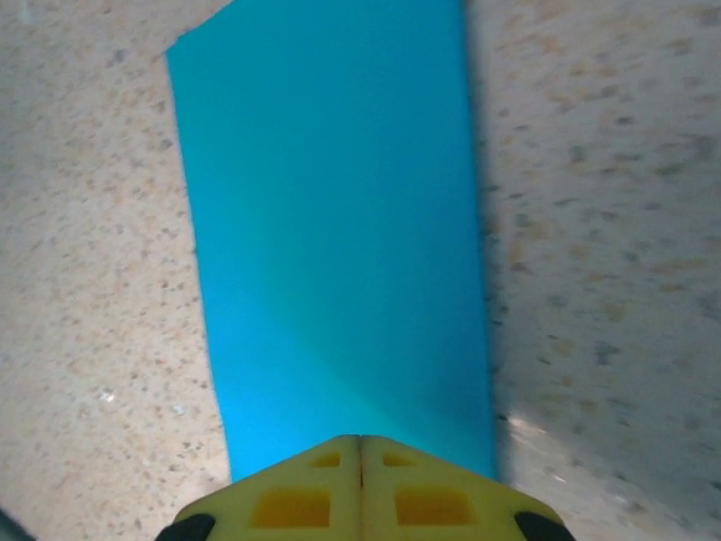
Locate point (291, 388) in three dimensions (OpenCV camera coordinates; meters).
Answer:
(-0.020, 0.034, 0.139)

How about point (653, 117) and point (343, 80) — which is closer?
point (653, 117)

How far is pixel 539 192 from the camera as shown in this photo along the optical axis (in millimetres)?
95

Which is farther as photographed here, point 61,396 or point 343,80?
point 61,396

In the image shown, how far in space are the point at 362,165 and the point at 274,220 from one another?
0.03 meters

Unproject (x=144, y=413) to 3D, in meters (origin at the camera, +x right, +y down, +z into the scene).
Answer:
(-0.088, 0.058, 0.194)

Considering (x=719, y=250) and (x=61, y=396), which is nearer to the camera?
(x=719, y=250)

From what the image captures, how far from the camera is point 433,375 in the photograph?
111 millimetres

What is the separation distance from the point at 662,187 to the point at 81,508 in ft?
0.95

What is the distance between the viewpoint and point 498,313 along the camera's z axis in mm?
103

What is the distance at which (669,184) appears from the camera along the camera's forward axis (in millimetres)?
83

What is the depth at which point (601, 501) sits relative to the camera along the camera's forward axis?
0.10 meters

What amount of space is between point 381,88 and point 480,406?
0.07m

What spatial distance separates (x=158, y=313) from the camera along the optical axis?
17.7cm

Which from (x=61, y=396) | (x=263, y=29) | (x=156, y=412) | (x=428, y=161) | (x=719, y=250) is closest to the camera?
(x=719, y=250)

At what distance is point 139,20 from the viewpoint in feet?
0.52

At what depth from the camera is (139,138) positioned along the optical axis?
0.549ft

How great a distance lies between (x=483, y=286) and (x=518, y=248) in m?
0.01

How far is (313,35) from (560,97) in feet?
0.20

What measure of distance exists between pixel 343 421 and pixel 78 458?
0.18 meters

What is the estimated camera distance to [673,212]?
0.08 metres

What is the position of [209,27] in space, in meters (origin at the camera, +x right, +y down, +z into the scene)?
(-0.043, -0.070, 0.139)

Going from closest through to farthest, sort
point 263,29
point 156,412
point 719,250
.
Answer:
point 719,250, point 263,29, point 156,412
